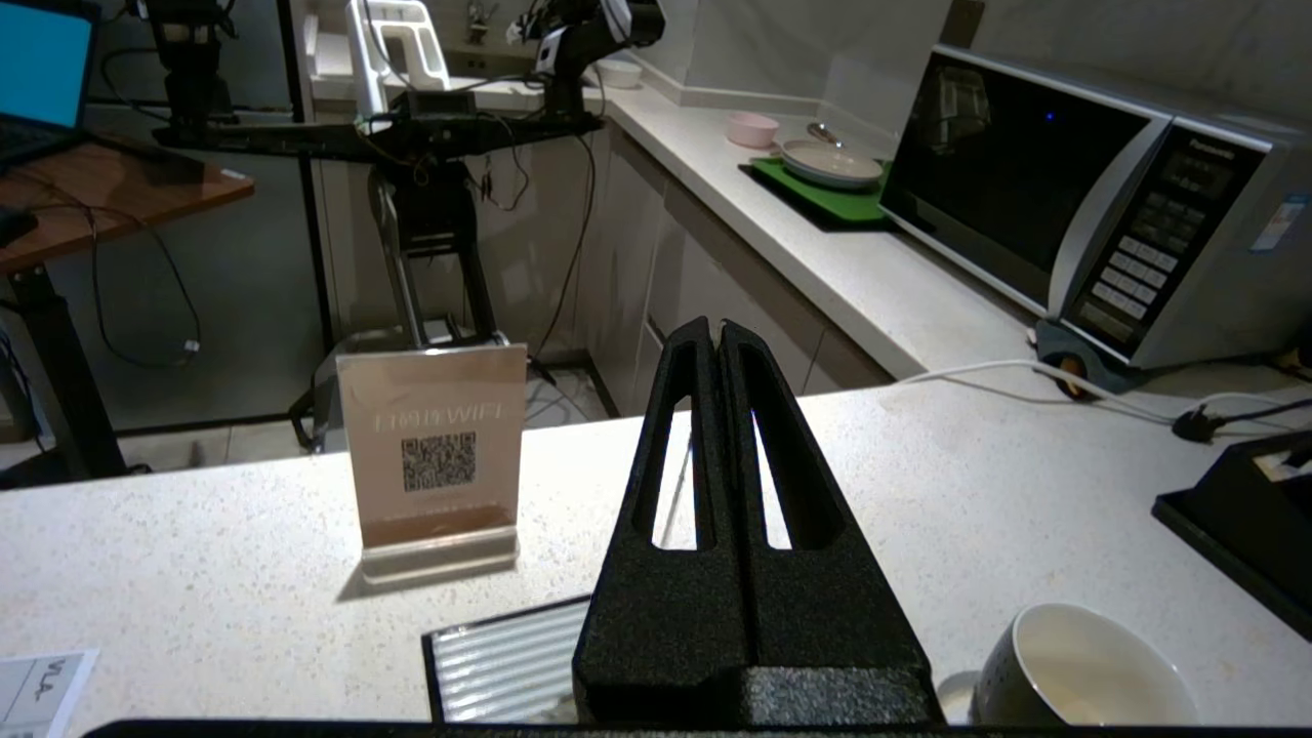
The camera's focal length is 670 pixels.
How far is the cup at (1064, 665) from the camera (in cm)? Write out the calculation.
Actual size: about 9.6 cm
Edge pixels: (985, 665), (1172, 665)
Size in pixels = 1172 - 985 = 187 px
Depth = focal length * actual size / size in pixels = 670 * 9.6 / 187 = 34.4 cm
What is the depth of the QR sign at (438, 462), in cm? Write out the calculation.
Actual size: about 4.3 cm
Edge pixels: (403, 466), (476, 458)
Size in pixels = sqrt((476 - 403)^2 + (466 - 458)^2) = 73 px
Depth = focal length * actual size / size in pixels = 670 * 4.3 / 73 = 39.5 cm
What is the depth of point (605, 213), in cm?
174.8
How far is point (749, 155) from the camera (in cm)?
136.8
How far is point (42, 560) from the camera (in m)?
0.397
